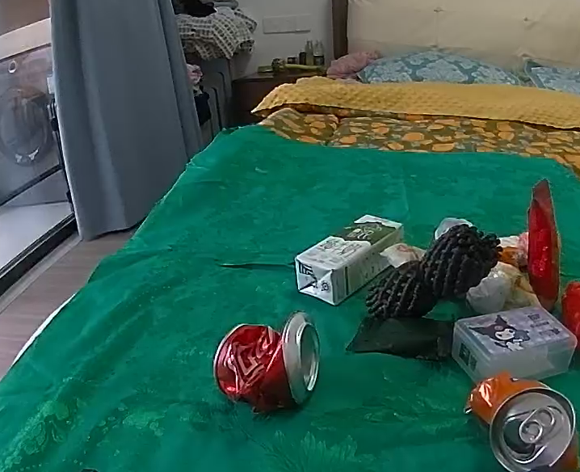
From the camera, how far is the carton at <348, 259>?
18 inches
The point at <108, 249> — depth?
73 inches
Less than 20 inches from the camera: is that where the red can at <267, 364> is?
yes
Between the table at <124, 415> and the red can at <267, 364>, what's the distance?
5 inches
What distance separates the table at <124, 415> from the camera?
13 inches
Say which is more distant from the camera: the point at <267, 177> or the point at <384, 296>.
the point at <267, 177>
